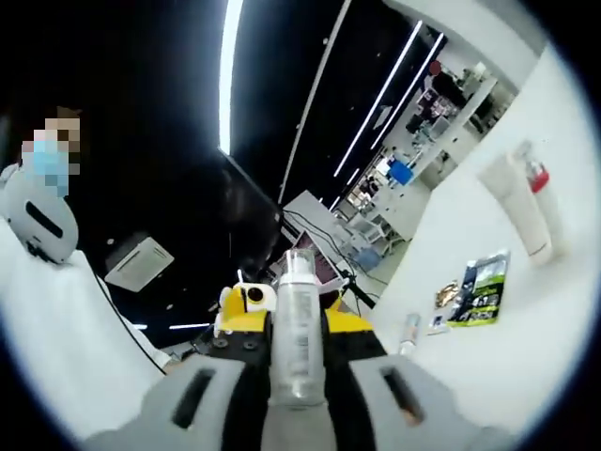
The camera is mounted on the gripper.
Prompt: Checking: how far is pixel (155, 131) from my camera right now?
Response: approximately 139.8 centimeters

Prompt: Estimate the distance that separates pixel (446, 319) and pixel (384, 319).
Response: approximately 23.9 centimeters

Prompt: Of pixel (416, 256) and pixel (384, 319), which one is farther from the camera?
Response: pixel (416, 256)

Prompt: In the actual world, pixel (416, 256) is how far from pixel (155, 131)?
Response: approximately 225.5 centimeters

Prompt: please estimate depth for pixel (378, 155)
Response: approximately 523.9 centimeters

Prompt: What is the Euclidean distance between pixel (142, 238) and pixel (441, 292)?
Response: approximately 291.9 centimeters

